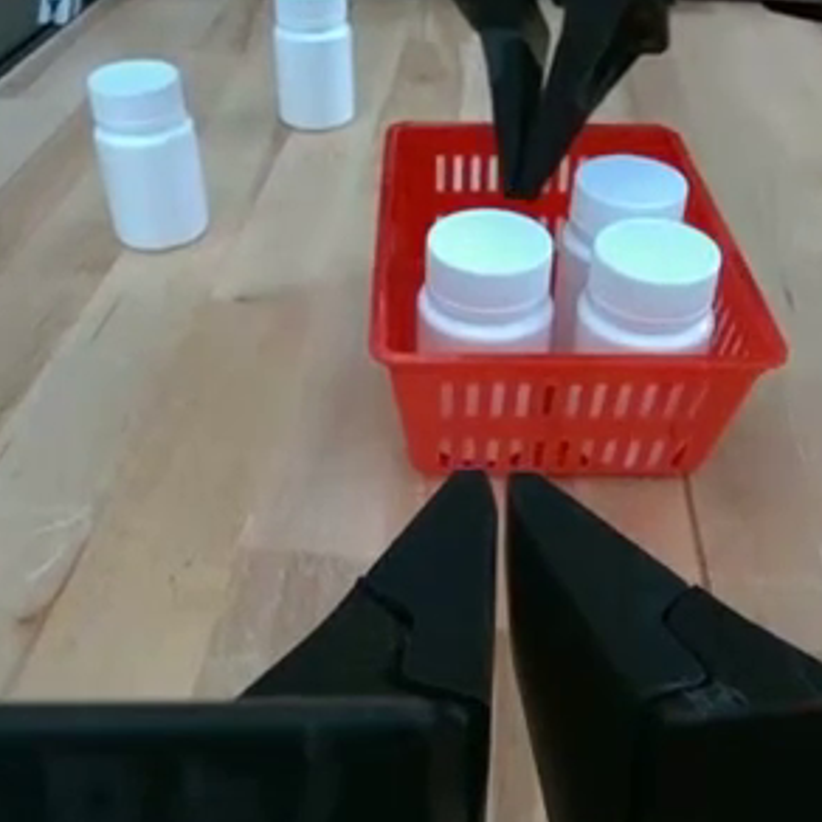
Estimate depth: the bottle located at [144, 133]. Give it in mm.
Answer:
About 361 millimeters from the camera.
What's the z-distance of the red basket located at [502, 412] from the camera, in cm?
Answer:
That's 25.9 centimeters.
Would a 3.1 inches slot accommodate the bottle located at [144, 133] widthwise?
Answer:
yes
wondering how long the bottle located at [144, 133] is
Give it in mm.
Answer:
Maybe 75 millimeters.
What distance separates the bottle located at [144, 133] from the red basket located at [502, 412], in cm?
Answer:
About 19.7 centimeters.
